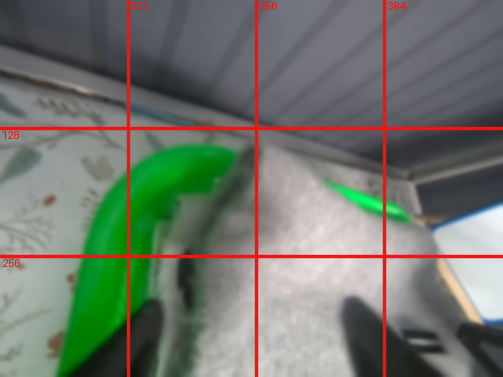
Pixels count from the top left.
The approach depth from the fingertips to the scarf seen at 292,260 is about five centimetres.
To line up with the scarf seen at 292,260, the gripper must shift right.
